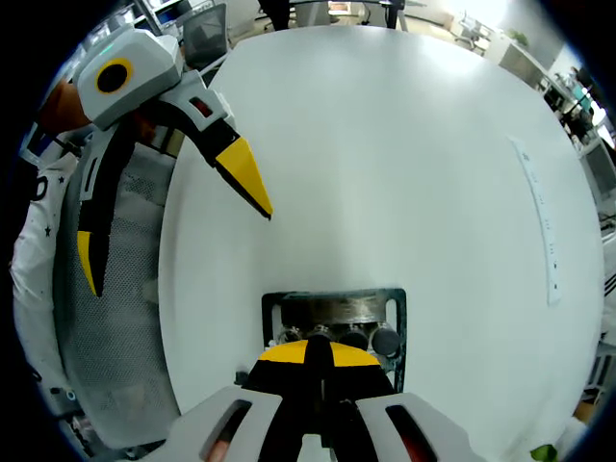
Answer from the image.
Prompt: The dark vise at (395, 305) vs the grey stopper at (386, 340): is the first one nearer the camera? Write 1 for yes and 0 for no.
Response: 0

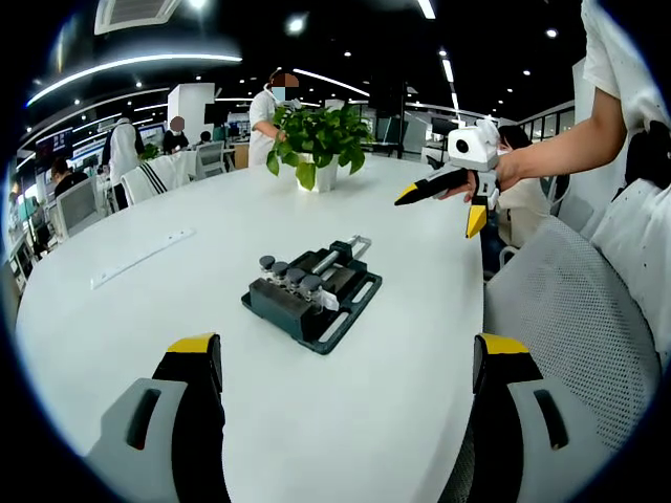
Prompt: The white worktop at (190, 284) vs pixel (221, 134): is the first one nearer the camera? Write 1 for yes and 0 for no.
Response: 1

